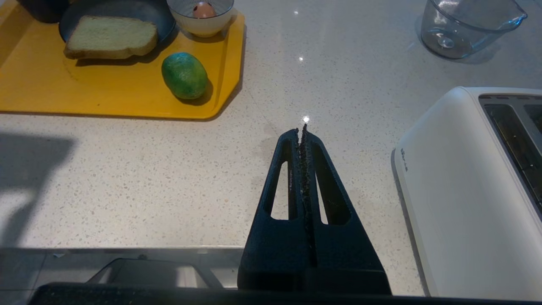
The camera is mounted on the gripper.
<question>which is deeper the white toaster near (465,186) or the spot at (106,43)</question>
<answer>the spot at (106,43)</answer>
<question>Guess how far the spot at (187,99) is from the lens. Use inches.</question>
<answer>Depth: 16.3 inches.</answer>
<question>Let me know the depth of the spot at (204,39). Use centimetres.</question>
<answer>Close to 50.8 centimetres.</answer>
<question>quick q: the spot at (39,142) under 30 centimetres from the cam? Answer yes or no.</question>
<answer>No</answer>
